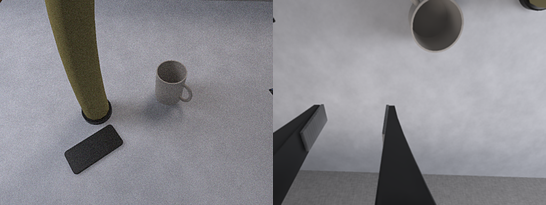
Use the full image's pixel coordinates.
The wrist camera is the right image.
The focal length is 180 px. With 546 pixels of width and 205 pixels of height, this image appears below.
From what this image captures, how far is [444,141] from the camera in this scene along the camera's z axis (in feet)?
1.857

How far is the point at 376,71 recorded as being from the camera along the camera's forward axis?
1.438 feet

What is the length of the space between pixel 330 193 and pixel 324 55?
406 mm

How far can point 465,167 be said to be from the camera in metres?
0.634

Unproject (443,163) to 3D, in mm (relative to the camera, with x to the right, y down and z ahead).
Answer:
(117, 207, 618)

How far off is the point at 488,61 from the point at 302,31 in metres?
0.421

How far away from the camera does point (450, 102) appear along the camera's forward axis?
1.616 ft

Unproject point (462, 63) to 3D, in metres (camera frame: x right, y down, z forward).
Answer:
(0.126, -0.092, 0.436)

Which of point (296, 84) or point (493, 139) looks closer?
point (296, 84)

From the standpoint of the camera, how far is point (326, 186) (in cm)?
56.6

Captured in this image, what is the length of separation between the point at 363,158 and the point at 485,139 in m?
0.392

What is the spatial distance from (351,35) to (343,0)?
6.6cm

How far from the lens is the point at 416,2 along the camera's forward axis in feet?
0.925

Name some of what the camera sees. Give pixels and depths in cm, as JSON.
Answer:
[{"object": "mug", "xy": [436, 24], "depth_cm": 38.4}]

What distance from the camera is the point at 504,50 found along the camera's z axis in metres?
0.424

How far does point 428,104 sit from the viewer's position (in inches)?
19.38

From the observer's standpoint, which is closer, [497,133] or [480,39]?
[480,39]

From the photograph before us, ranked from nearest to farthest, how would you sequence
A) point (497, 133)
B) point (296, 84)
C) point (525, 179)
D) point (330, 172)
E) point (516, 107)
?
1. point (296, 84)
2. point (516, 107)
3. point (497, 133)
4. point (330, 172)
5. point (525, 179)
